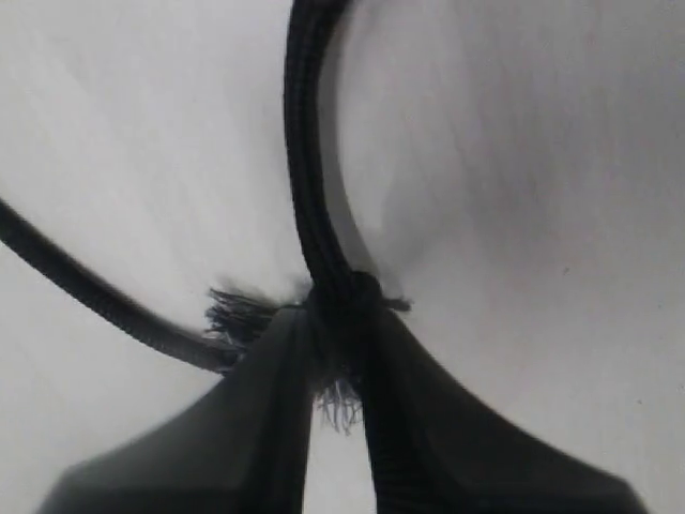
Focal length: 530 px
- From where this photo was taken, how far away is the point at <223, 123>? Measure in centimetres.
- Estimated at 12.8 centimetres.
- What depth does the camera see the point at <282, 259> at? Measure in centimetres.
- Close to 14.9 centimetres.
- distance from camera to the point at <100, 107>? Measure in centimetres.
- It's 13.1 centimetres away.
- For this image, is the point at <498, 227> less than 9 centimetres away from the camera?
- No
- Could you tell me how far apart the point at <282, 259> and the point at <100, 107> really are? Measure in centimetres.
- Around 6.0 centimetres.
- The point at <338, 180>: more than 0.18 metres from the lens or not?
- No
